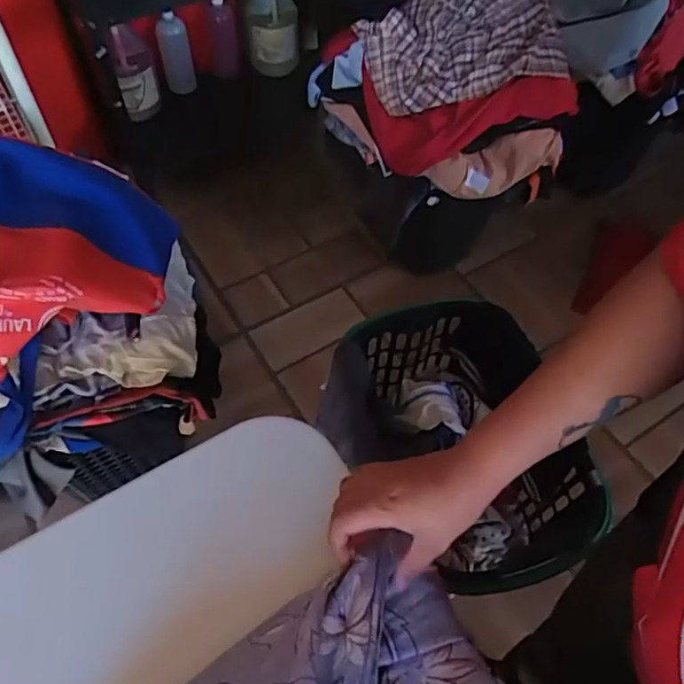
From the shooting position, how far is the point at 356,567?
474 millimetres

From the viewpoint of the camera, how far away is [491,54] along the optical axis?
1.209m

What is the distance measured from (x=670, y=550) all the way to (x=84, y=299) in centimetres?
75.7

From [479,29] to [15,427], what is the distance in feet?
3.700

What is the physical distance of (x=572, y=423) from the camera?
17.09 inches

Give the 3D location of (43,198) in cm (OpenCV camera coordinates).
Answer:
(-47.0, -22.7, 92.7)

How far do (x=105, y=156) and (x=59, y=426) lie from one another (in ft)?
4.047

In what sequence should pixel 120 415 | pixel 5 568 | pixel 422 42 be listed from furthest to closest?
pixel 422 42, pixel 120 415, pixel 5 568

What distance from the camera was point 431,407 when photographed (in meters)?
1.002

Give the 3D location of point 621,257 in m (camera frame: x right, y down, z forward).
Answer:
(0.822, -0.249, 1.726)

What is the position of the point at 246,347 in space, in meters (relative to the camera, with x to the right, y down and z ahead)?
(-0.238, 0.014, 1.466)

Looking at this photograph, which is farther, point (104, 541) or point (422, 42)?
point (422, 42)

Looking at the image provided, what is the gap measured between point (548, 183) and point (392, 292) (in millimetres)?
474

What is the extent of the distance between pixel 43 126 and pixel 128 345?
47.1cm

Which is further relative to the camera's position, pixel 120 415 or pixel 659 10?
pixel 659 10

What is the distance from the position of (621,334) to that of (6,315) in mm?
742

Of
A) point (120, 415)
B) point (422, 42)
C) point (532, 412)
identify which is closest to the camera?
point (532, 412)

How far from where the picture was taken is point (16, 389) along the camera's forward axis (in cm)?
82.5

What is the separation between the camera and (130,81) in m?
1.526

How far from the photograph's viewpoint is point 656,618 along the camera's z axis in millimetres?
322

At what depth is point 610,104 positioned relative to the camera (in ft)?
4.733

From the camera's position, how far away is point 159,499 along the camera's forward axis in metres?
0.561

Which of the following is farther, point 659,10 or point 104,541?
point 659,10
